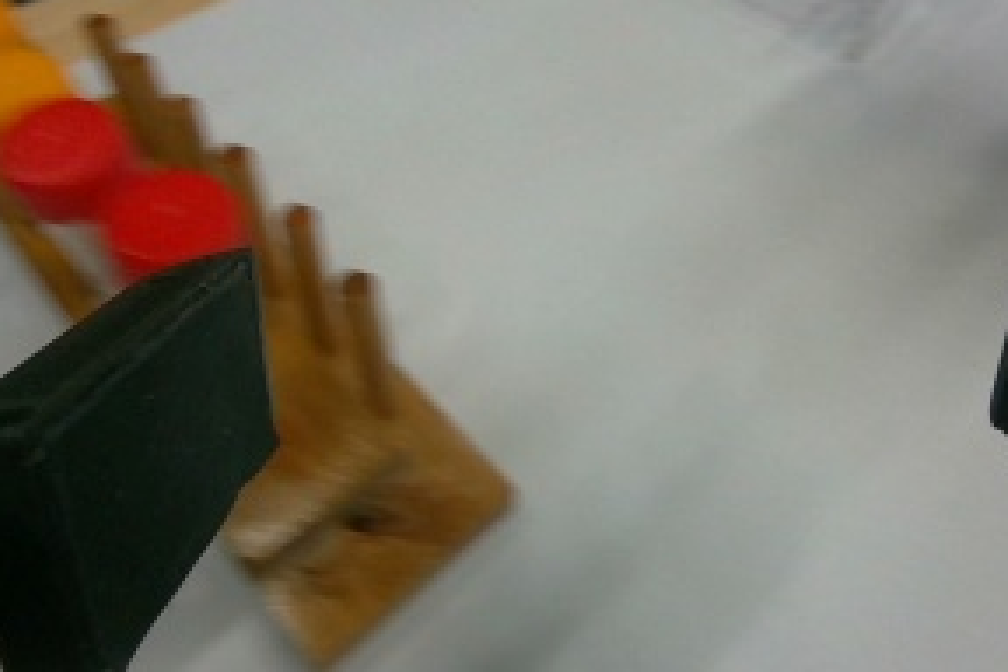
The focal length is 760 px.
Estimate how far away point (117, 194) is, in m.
0.135
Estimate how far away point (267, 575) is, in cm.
19.5
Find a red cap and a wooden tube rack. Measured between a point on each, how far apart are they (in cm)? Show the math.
Red cap: pixel (61, 152), depth ≈ 13.1 cm
Wooden tube rack: pixel (376, 491), depth ≈ 21.1 cm
Difference across the image ≈ 9.1 cm
Depth difference = 21.1 - 13.1 = 8.0 cm
Total distance = √(difference across the image² + depth difference²) = √(9.1² + 8.0²) = 12.1 cm
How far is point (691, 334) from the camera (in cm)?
27.0
